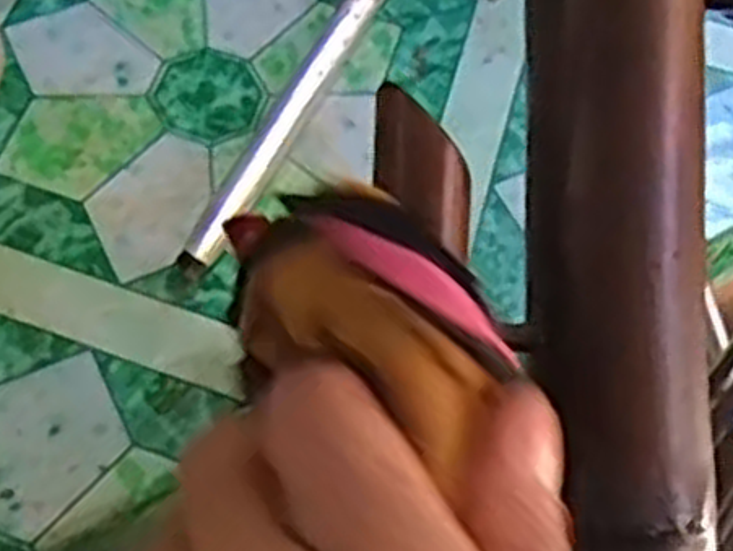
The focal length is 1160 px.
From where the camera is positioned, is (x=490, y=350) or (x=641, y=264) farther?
(x=641, y=264)

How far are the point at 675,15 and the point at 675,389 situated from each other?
77mm

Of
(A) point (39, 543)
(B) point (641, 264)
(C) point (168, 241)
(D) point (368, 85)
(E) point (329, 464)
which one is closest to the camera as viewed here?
(E) point (329, 464)

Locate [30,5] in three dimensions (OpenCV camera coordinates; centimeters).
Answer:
(-12.2, -9.8, 42.4)

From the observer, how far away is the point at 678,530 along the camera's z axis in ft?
0.723

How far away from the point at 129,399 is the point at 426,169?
15.3 cm

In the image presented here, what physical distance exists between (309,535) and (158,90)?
256 mm

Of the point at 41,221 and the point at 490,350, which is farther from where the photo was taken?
the point at 41,221

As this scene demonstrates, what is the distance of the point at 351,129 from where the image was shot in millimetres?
400

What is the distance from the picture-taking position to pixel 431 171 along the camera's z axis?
22.9 cm

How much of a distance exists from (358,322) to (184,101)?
22.3cm

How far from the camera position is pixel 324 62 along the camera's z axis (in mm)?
400

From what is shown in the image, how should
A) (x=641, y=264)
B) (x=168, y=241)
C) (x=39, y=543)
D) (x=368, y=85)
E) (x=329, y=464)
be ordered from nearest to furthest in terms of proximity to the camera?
(x=329, y=464)
(x=641, y=264)
(x=39, y=543)
(x=168, y=241)
(x=368, y=85)

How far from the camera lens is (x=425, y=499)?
0.614 ft

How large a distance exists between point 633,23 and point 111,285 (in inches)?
7.56

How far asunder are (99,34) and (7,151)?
0.058 metres

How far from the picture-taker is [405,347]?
198 millimetres

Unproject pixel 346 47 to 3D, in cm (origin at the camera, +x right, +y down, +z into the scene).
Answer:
(-0.7, -8.0, 40.6)

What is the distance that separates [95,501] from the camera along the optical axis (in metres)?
0.329

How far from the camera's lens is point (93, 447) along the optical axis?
1.105 ft

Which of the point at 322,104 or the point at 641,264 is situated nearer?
the point at 641,264

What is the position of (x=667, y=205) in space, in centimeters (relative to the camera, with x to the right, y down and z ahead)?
(6.2, -1.4, 24.0)

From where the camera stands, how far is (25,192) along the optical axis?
1.251ft
